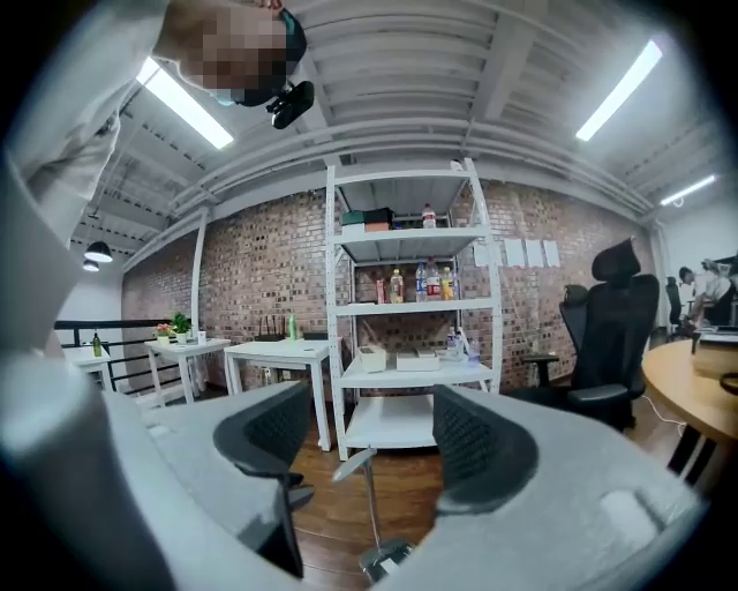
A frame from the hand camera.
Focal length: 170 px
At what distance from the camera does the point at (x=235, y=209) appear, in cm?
About 179.1 centimetres.
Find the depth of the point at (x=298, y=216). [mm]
1675 millimetres from the camera.
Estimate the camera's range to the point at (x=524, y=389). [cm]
It's roughly 71.1 centimetres from the lens.
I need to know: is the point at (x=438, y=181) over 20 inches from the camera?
yes
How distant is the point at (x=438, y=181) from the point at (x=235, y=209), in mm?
~2378 millimetres
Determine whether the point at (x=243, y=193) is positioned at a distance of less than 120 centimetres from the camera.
no
